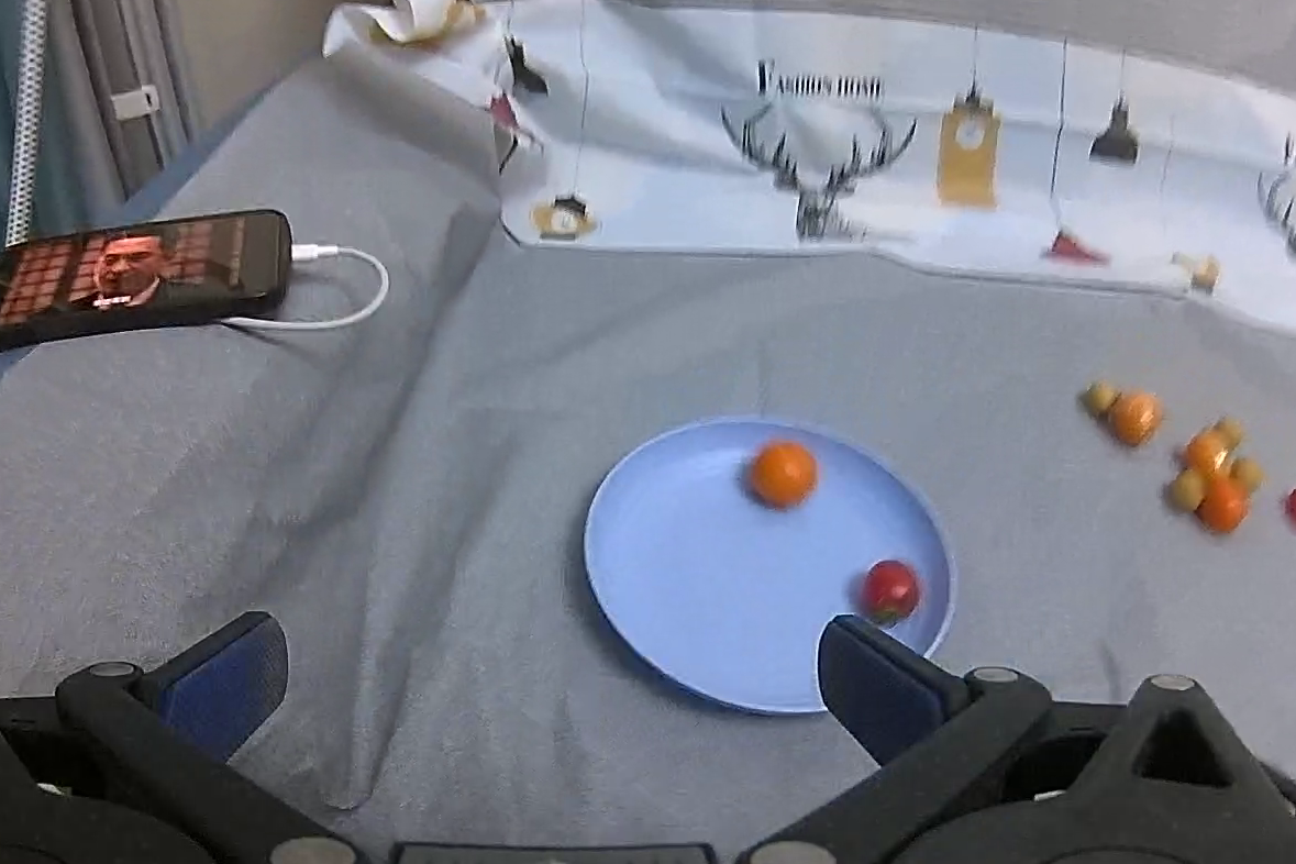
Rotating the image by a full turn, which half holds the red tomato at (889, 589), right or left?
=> right
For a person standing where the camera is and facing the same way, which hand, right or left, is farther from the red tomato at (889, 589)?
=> left
